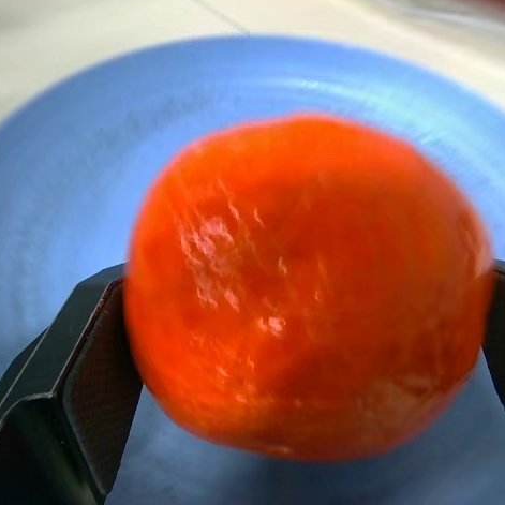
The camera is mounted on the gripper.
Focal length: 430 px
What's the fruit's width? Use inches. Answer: A gripper closing on the fruit needs an opening of about 2.4 in.
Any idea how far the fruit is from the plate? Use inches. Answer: From the fruit to the plate it is 4.2 in.
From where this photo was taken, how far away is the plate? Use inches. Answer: From the viewpoint of this photo, the plate is 5.3 in away.
